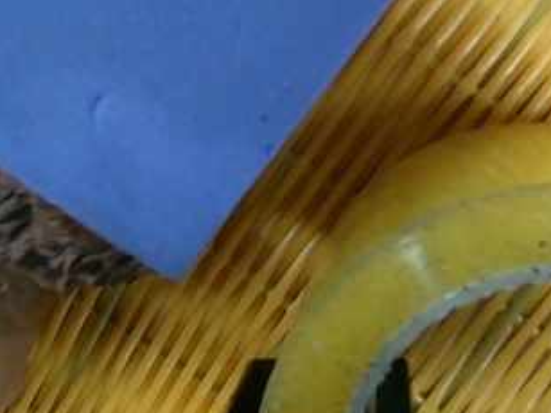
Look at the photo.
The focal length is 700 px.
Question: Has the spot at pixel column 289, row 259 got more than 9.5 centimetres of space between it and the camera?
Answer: Yes

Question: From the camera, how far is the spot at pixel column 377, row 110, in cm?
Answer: 15.1 centimetres

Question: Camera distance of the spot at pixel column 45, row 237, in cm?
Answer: 14.6 centimetres

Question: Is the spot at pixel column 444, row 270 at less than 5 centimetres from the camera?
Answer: No

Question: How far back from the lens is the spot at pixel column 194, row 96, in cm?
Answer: 10.0 centimetres

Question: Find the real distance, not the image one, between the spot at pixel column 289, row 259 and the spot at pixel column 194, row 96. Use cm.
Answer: 7.4 centimetres

